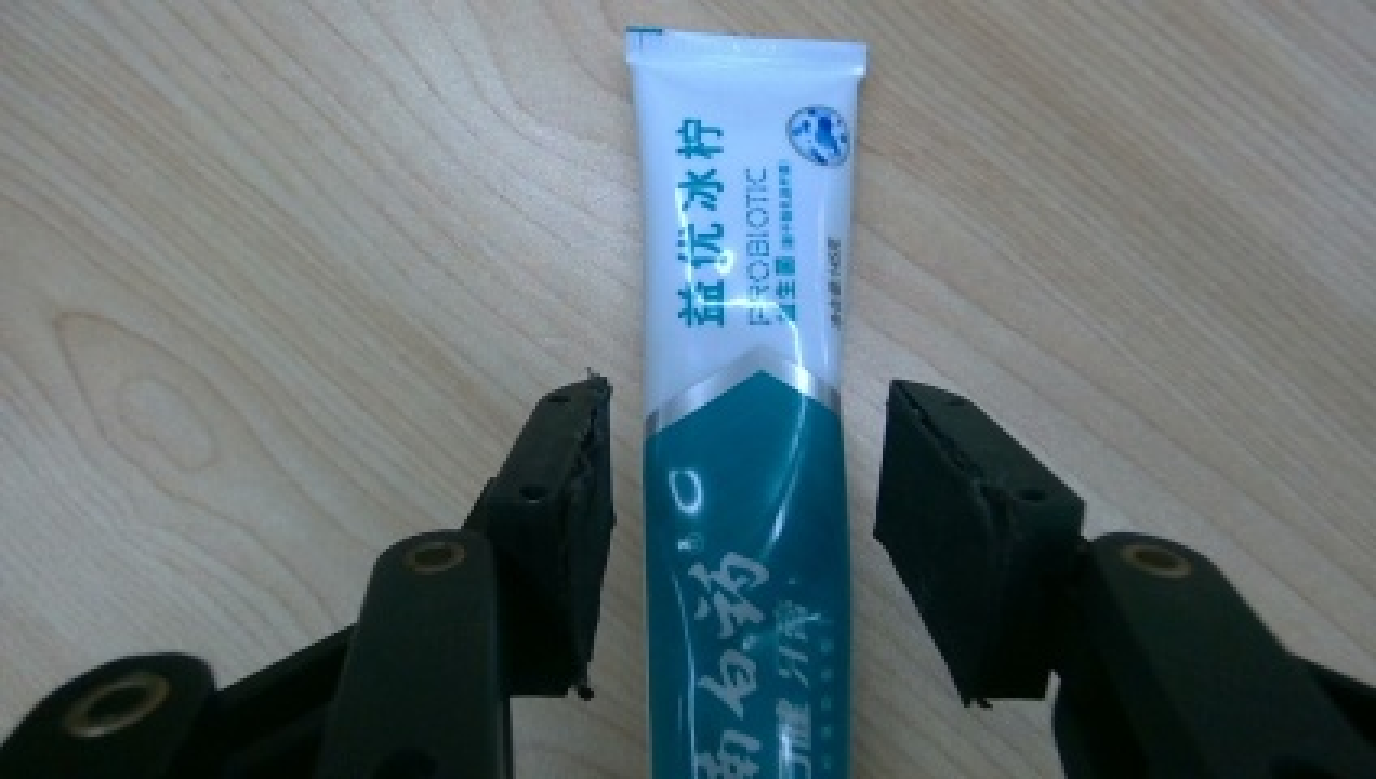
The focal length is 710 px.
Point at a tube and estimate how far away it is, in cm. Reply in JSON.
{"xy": [741, 98], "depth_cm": 12.6}
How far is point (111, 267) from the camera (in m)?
0.142
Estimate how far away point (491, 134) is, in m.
0.142
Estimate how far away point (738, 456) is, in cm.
11.5
